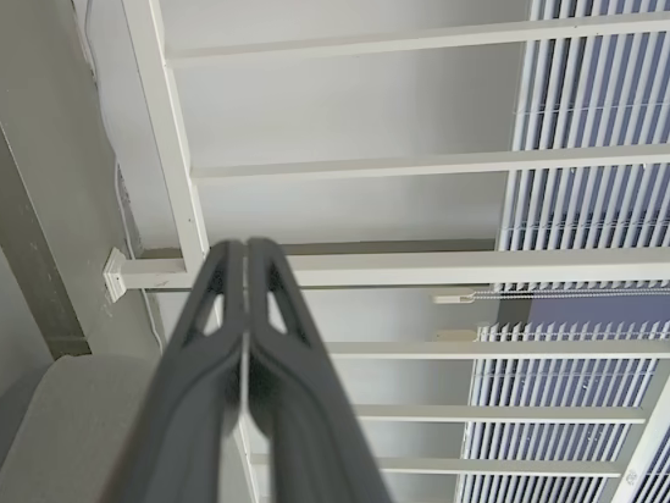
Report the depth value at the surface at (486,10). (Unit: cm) About 97.5 centimetres from the camera.
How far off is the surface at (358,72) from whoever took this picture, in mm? Estimated at 1029 millimetres.
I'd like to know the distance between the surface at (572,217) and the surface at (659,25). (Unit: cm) Close to 33.3 centimetres.
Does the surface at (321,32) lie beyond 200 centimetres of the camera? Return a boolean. false
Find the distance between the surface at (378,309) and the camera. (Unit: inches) Its depth is about 50.2 inches.
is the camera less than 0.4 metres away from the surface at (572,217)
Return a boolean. false
